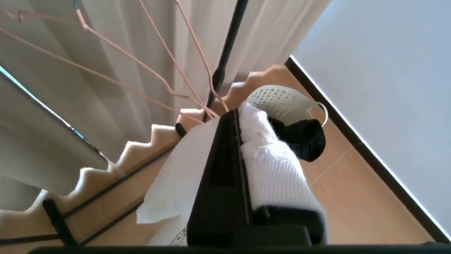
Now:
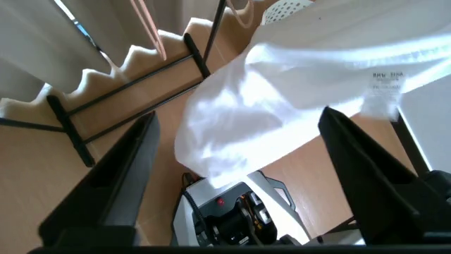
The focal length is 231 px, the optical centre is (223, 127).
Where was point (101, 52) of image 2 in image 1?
[98, 151]
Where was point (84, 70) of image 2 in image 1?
[81, 169]
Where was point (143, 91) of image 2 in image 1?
[139, 182]
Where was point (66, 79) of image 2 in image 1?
[63, 183]
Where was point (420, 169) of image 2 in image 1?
[426, 223]
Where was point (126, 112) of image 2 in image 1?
[123, 206]
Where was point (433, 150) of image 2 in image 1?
[431, 201]
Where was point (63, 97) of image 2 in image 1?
[59, 199]
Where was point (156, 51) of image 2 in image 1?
[151, 143]
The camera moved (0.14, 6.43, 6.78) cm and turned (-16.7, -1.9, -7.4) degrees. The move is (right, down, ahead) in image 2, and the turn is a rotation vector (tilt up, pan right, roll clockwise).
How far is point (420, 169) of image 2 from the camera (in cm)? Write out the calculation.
In image 1: (426, 223)
Lens distortion: small
With the camera's turn undone = (426, 223) rotated by (16.7, 1.9, 7.4) degrees = (412, 176)
Parallax in x = 412 - 420 = -8 px, too small to triangulate
Estimated depth ≈ 147.6 cm
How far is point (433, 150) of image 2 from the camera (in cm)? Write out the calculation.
In image 1: (431, 201)
Lens distortion: small
With the camera's turn undone = (431, 201) rotated by (16.7, 1.9, 7.4) degrees = (424, 158)
Parallax in x = 424 - 433 = -9 px, too small to triangulate
Estimated depth ≈ 136.9 cm
